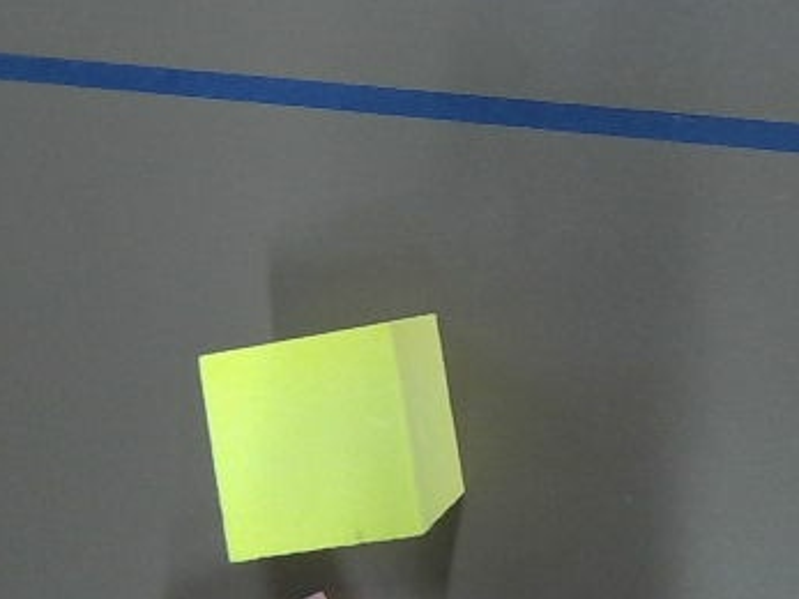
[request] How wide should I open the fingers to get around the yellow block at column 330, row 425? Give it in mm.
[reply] Roughly 77 mm.
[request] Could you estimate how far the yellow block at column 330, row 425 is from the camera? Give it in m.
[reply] Roughly 0.315 m.
